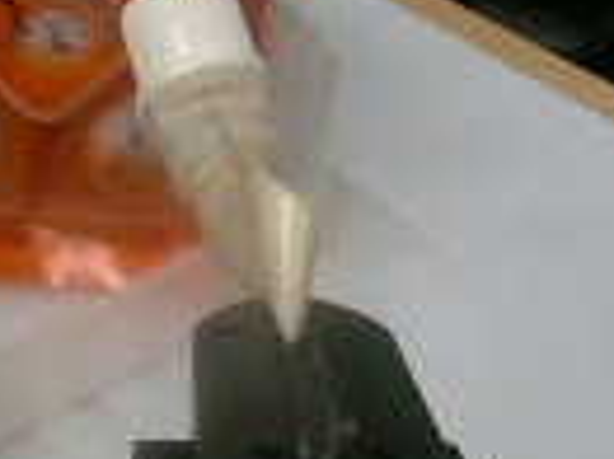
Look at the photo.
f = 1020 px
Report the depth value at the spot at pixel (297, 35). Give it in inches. It's 14.0 inches away.
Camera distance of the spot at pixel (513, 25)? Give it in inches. Depth: 67.3 inches.
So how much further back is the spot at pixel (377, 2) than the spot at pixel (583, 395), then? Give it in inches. Around 8.0 inches, I think.
